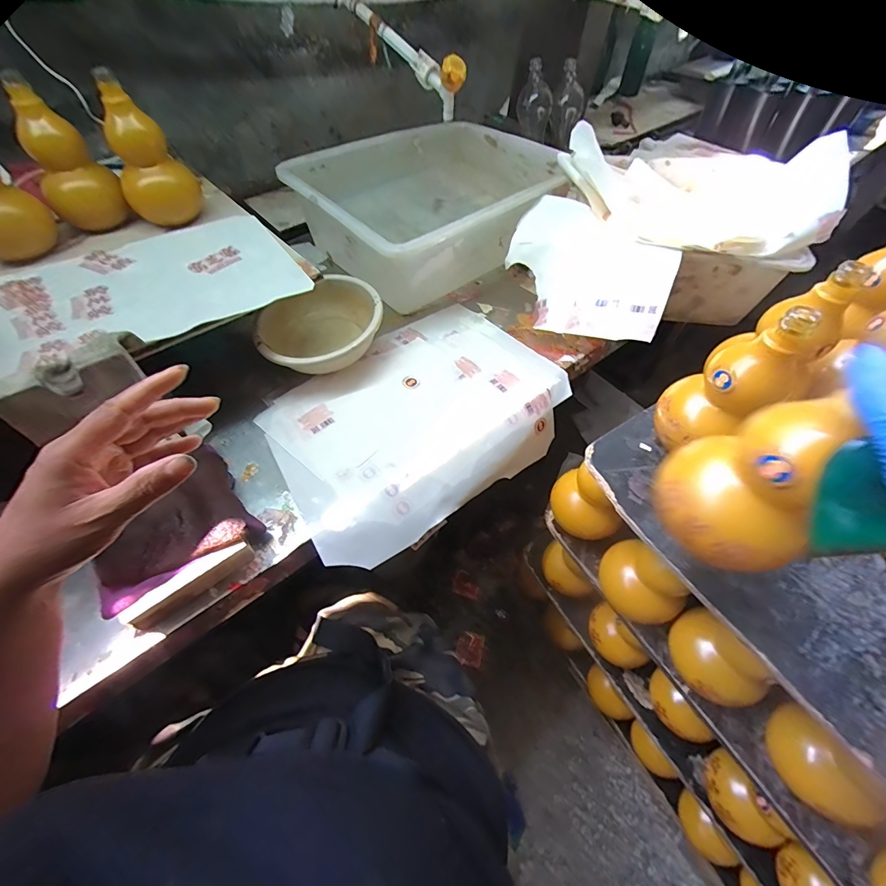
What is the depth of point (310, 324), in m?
0.591
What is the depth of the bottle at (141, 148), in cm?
58.2
